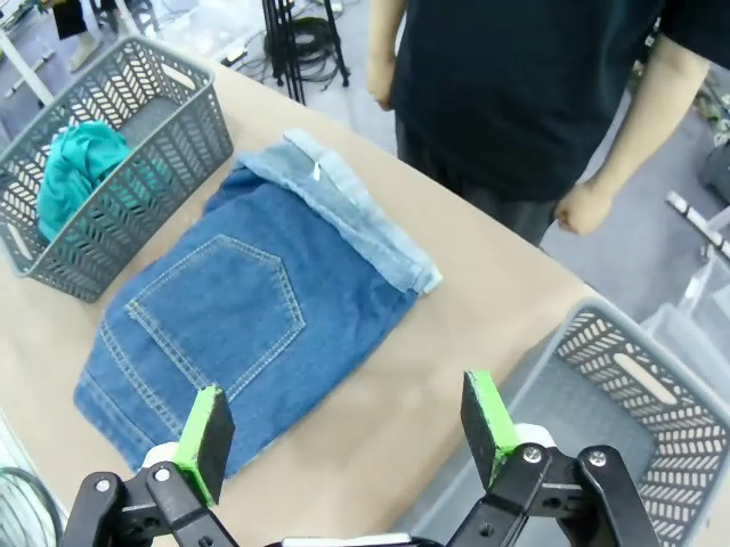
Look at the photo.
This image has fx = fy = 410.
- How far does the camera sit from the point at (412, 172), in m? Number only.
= 0.482
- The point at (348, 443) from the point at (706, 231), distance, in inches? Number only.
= 72.9
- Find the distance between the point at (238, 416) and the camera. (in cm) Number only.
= 33.3
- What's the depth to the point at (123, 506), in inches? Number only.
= 3.2
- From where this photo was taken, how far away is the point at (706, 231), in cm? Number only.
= 137.1
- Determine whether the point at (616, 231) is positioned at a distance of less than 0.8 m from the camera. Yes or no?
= no
